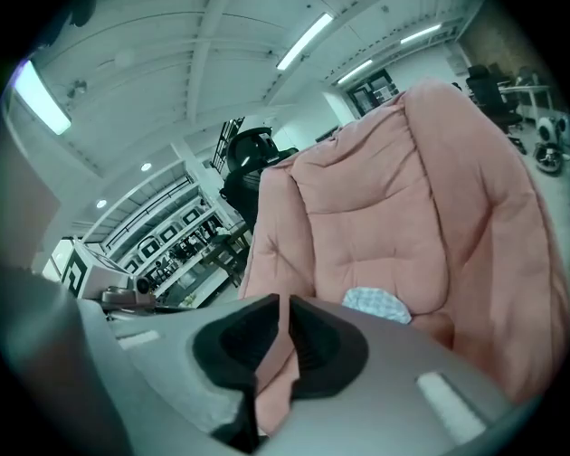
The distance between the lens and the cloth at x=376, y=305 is 23 centimetres.
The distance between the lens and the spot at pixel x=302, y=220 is 44 centimetres.
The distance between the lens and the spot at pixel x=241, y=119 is 368 centimetres.
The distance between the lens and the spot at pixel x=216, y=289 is 193 centimetres.
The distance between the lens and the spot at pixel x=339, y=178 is 34 centimetres.
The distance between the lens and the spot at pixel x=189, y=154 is 197 centimetres.
